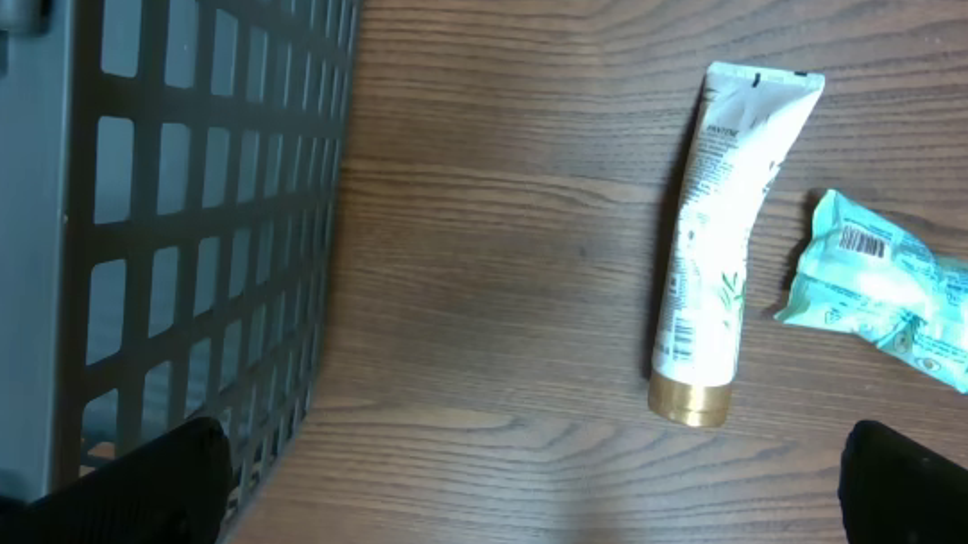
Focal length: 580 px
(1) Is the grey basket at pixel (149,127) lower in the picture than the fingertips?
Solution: no
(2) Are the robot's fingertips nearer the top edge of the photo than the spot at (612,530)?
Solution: yes
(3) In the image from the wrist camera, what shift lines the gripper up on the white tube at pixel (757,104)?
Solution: 0.124 meters right, 0.004 meters up
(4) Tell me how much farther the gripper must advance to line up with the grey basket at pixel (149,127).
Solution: around 0.079 meters
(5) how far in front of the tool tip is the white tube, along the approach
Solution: around 0.240 meters
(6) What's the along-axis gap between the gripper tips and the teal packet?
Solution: around 0.208 meters
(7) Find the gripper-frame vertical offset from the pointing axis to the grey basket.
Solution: 0.034 meters up
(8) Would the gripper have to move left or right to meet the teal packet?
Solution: right
